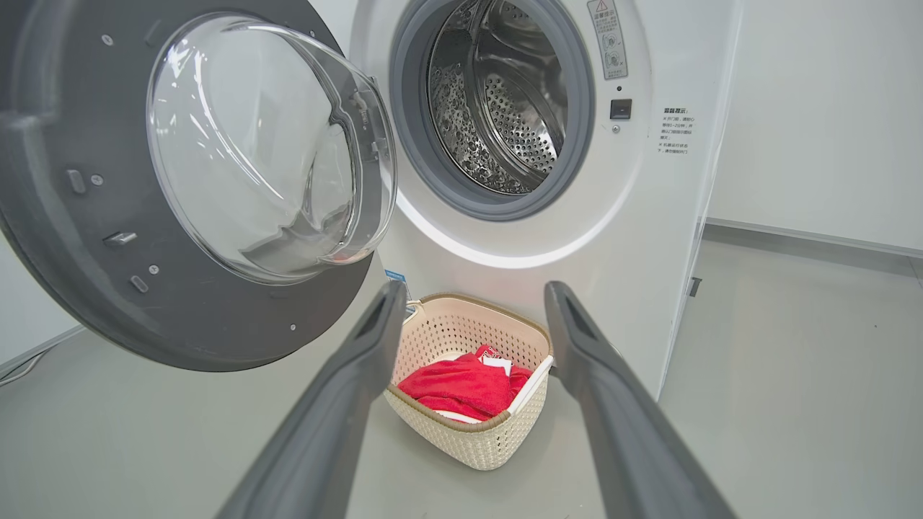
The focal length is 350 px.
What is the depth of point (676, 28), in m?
0.316
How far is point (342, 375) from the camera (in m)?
0.079
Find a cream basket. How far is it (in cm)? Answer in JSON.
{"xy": [456, 323], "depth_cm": 69.4}
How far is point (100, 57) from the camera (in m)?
0.227
